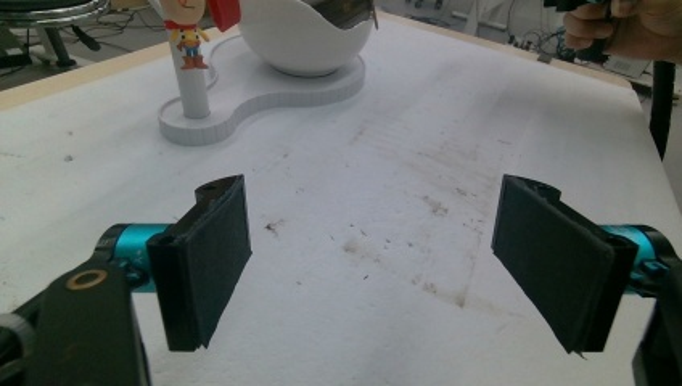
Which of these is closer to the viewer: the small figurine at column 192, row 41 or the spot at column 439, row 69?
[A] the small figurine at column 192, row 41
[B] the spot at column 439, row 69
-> A
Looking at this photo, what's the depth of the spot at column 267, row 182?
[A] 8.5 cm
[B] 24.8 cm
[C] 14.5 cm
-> B
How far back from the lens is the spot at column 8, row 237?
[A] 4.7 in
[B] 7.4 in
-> B
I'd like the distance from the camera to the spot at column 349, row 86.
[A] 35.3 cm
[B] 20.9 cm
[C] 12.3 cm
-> A
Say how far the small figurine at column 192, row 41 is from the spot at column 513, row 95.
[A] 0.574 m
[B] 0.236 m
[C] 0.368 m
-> C
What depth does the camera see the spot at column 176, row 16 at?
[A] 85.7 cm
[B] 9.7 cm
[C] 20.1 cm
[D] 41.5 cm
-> C
